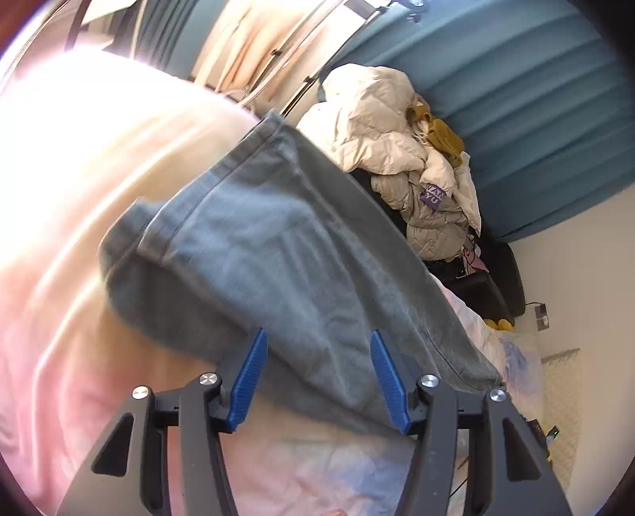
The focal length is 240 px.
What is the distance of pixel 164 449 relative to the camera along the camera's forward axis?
5.3cm

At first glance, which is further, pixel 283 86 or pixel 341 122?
pixel 283 86

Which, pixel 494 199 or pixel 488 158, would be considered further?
pixel 494 199

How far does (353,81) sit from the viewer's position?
60.8 centimetres

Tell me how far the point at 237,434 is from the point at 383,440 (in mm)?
205

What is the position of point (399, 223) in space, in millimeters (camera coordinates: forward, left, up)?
(867, -310, 177)

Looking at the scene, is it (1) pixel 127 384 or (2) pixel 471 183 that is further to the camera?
(2) pixel 471 183

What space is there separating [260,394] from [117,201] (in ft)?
0.66

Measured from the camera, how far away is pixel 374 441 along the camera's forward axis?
257mm

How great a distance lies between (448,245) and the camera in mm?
930

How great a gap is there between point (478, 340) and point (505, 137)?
3.669ft

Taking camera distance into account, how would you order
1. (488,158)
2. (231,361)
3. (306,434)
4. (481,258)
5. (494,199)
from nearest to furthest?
(231,361) < (306,434) < (488,158) < (494,199) < (481,258)

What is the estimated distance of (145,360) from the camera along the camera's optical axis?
133mm

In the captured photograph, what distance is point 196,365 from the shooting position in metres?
0.16

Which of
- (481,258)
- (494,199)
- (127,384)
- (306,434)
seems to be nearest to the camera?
(127,384)

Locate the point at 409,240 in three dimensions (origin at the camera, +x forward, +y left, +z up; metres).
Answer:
(0.897, -0.362, 0.119)

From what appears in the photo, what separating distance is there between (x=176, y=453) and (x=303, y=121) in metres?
0.87

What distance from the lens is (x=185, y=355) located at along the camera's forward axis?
0.16 meters

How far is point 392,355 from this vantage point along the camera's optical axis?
92 millimetres

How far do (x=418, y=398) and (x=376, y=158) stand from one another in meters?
0.75

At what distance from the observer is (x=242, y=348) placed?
0.307 feet

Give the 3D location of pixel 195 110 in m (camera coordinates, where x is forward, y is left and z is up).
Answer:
(0.186, 0.124, 0.163)

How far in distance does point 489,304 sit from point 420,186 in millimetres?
695
